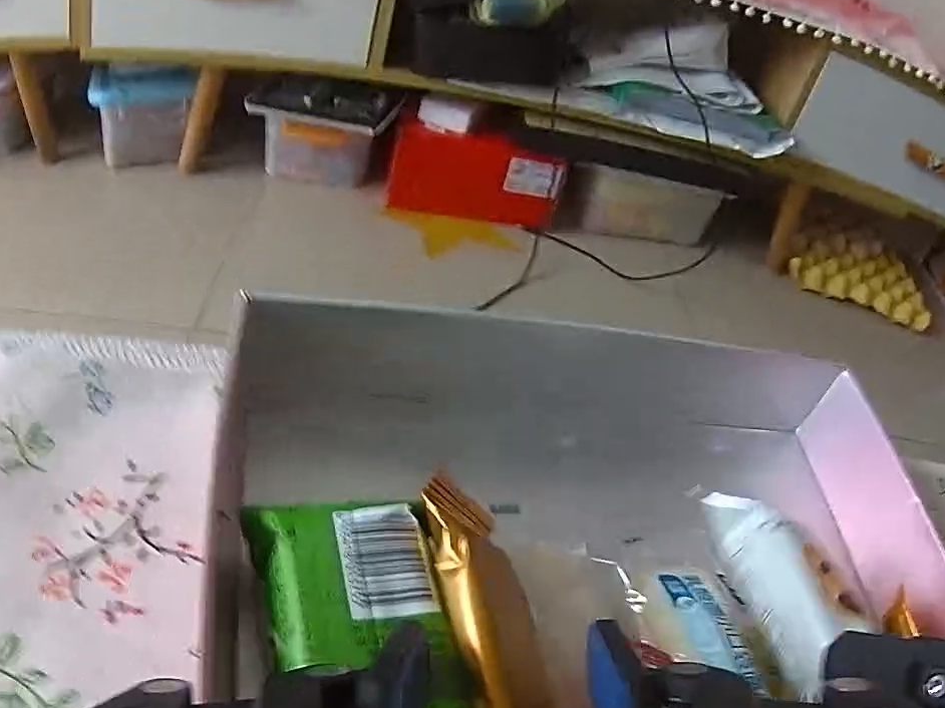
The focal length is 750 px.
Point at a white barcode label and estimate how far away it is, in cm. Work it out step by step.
Location: (381, 541)
Endpoints: (342, 569), (424, 554)
Size in the image = sqrt((424 - 342)^2 + (569 - 554)^2) = 83 px
True size: about 2.0 cm
Distance = focal length * true size / size in the image = 750 * 2.0 / 83 = 18.1 cm
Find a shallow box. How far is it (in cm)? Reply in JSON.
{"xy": [593, 436], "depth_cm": 28.7}
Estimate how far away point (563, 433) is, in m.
0.284
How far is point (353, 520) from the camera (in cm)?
18.0
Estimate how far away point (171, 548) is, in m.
0.211
